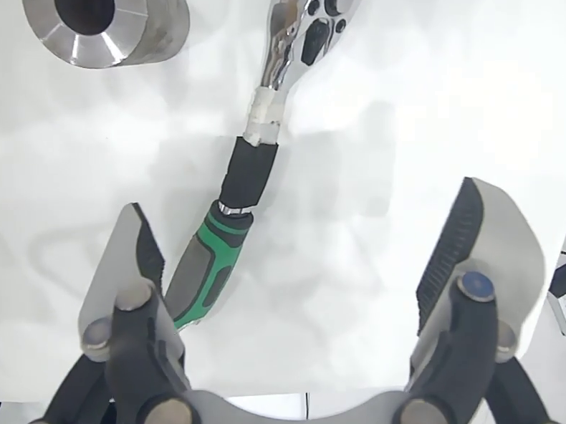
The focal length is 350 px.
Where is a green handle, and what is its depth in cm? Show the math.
Pixel: (206, 263)
Edge pixels: (183, 255), (227, 278)
Size in pixels = sqrt((227 - 183)**2 + (278 - 255)**2) = 50 px
True size ~ 2.4 cm
Depth = focal length * true size / size in pixels = 350 * 2.4 / 50 = 16.8 cm
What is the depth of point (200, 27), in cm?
15.1
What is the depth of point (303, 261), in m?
0.201
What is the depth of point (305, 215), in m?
0.191
